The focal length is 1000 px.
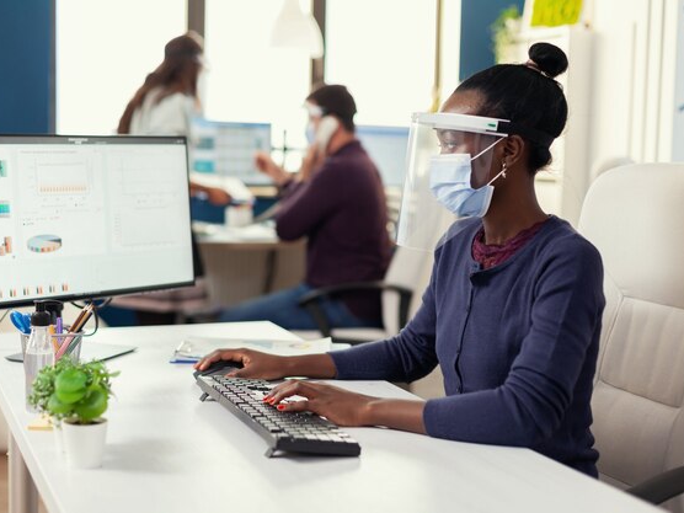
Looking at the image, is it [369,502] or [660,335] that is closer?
[369,502]

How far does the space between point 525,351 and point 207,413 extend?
1.57 ft

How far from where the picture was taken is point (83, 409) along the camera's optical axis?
1.20m

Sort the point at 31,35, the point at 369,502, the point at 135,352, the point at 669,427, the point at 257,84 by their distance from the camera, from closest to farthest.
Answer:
the point at 369,502
the point at 669,427
the point at 135,352
the point at 31,35
the point at 257,84

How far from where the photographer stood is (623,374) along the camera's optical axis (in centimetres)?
177

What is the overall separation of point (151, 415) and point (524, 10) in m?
4.05

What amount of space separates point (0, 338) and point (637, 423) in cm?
127

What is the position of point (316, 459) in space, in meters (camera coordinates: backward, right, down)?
(-1.25, -0.03, 0.26)

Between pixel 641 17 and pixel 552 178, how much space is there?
763 millimetres

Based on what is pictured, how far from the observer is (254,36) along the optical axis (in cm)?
533

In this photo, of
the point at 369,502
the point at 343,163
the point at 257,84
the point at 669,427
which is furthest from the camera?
the point at 257,84

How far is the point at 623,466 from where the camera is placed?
1.74 meters

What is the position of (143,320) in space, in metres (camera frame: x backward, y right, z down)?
(-4.36, -0.87, 0.28)

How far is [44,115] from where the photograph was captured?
14.6ft

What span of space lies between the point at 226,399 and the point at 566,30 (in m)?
3.34

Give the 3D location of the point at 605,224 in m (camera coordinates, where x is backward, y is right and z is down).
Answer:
(-1.83, 0.48, -0.06)

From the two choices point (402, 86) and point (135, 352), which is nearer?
point (135, 352)

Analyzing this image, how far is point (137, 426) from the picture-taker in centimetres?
142

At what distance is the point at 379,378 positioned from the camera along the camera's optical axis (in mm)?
1770

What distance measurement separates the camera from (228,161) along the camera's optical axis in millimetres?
5021

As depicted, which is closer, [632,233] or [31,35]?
[632,233]

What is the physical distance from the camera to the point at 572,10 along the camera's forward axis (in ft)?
13.0

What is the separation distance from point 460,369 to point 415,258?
5.93 feet
